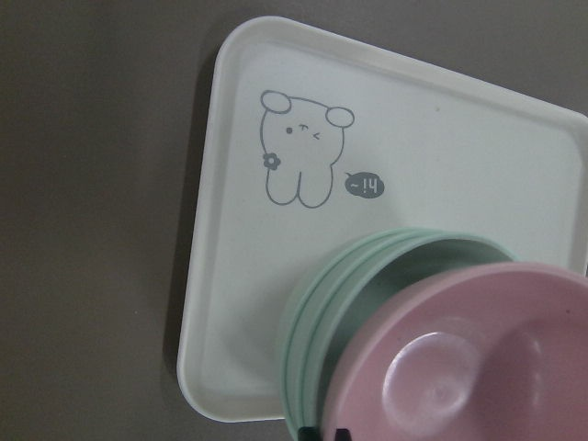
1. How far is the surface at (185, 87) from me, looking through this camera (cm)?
22.4 cm
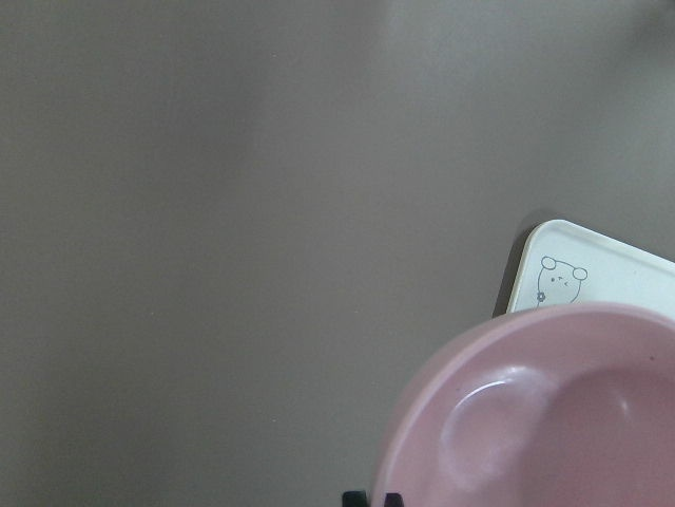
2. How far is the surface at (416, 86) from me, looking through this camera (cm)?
41.8 cm
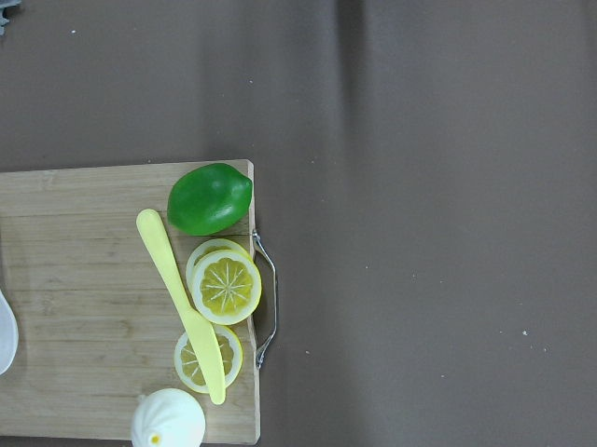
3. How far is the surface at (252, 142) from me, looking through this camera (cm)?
38.2 cm
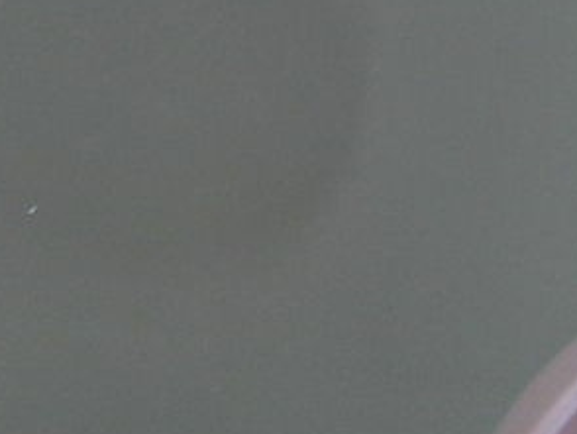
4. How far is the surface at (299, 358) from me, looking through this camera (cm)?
32.3 cm
